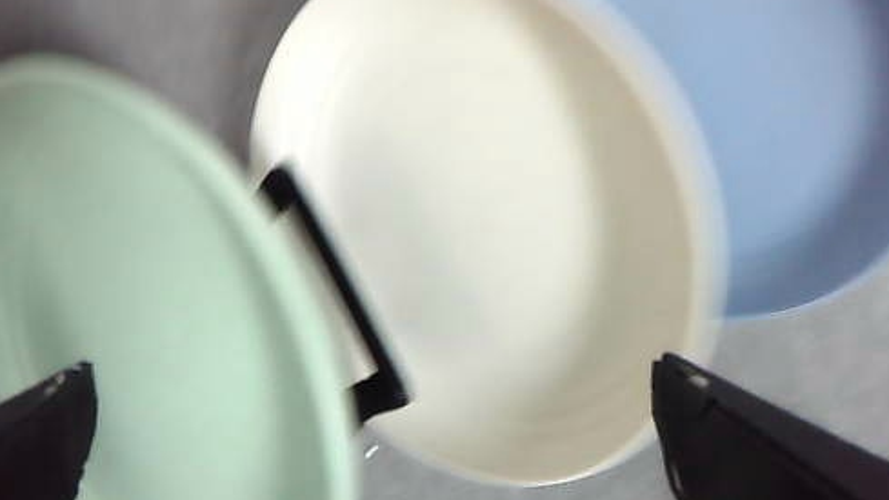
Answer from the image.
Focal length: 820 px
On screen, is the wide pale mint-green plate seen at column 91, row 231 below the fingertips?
No.
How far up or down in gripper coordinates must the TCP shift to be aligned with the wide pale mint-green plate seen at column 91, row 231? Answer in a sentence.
The up/down move of the end effector in its own frame that lines it up with the wide pale mint-green plate seen at column 91, row 231 is 0.9 inches down.
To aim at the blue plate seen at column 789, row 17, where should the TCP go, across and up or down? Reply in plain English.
7.1 inches right and 1.1 inches up to line up with the blue plate seen at column 789, row 17.
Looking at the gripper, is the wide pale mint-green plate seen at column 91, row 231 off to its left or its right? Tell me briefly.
Left, judging by the image.
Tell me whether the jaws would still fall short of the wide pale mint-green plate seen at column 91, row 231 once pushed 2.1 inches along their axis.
yes
